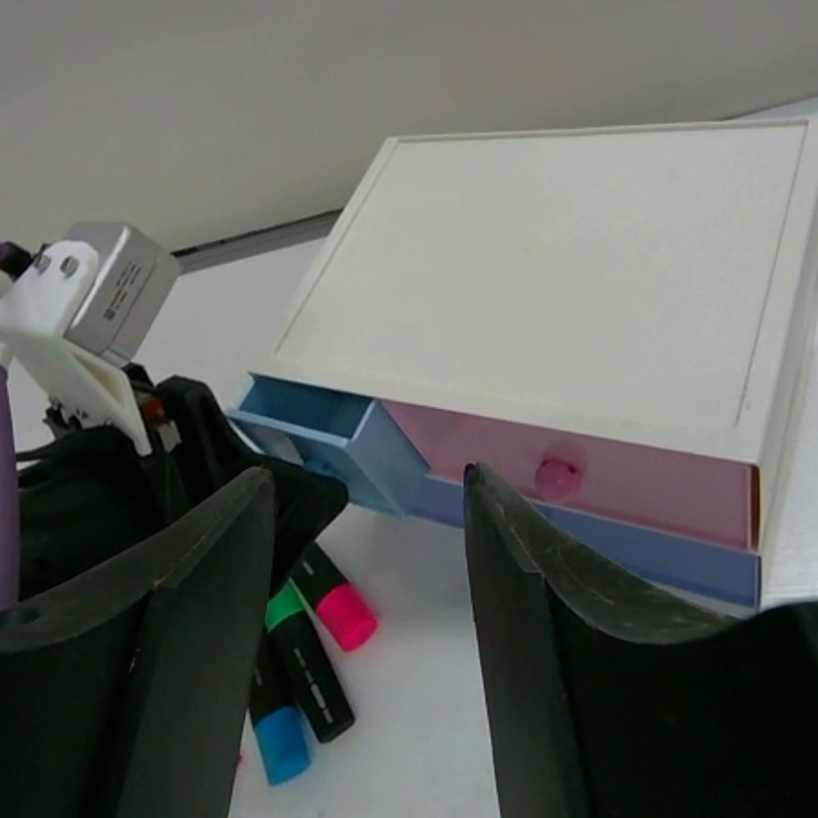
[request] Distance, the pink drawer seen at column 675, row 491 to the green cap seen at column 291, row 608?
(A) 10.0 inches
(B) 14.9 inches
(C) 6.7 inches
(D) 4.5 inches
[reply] (A)
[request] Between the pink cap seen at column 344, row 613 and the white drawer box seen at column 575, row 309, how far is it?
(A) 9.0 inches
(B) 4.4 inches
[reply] (A)
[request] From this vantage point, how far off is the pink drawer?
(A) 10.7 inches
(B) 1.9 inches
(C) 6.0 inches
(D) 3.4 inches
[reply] (A)
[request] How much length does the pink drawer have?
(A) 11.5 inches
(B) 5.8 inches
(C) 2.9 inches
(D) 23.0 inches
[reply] (B)
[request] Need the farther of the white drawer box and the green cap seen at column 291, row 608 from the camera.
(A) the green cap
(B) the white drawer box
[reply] (A)
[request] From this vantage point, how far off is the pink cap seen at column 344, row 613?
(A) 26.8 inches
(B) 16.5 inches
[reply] (B)
